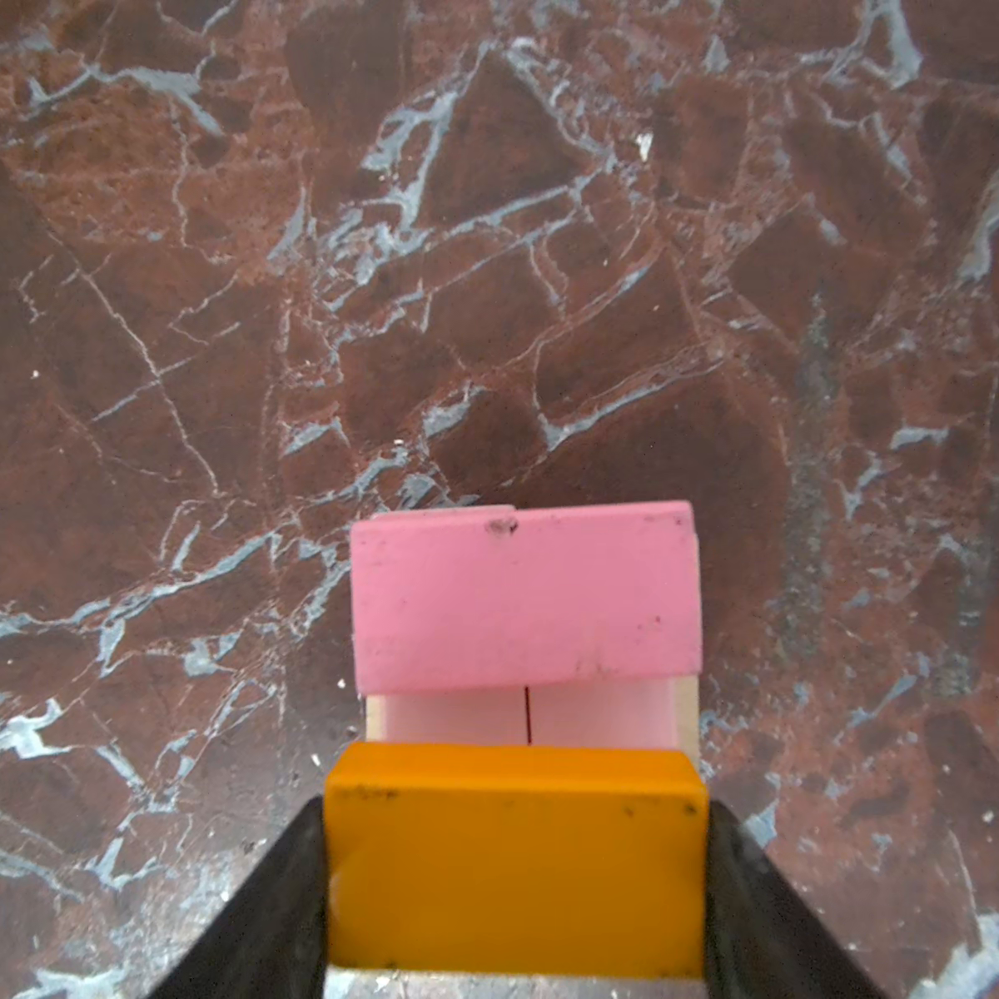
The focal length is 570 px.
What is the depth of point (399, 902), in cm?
8.6
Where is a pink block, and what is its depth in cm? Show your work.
Location: (491, 598)
Edge pixels: (352, 604), (699, 586)
Apparent span = sqrt((699 - 352)^2 + (604 - 586)^2) = 347 px
Actual span ≈ 6.0 cm
Depth = focal length * actual span / apparent span = 570 * 6.0 / 347 = 9.9 cm
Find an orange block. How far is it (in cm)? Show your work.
Location: (508, 858)
Edge pixels: (328, 854), (704, 865)
Apparent span = sqrt((704 - 328)^2 + (865 - 854)^2) = 376 px
Actual span ≈ 5.8 cm
Depth = focal length * actual span / apparent span = 570 * 5.8 / 376 = 8.8 cm
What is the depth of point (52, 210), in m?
0.147
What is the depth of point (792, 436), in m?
0.144
